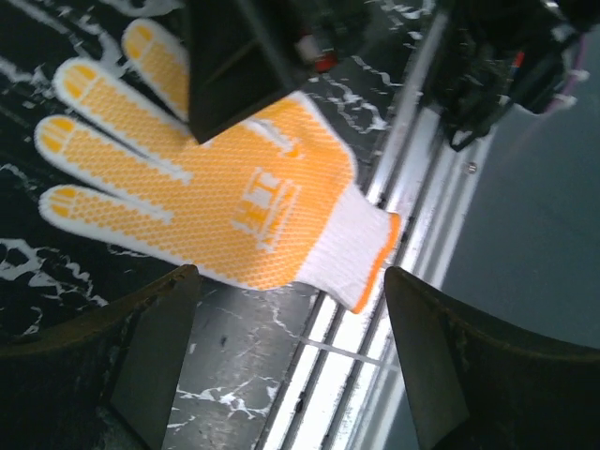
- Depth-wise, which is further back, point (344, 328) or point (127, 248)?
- Point (344, 328)
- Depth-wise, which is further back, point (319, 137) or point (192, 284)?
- Point (319, 137)
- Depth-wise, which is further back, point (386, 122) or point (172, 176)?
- Point (386, 122)
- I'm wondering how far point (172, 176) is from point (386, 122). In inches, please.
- 6.4 inches
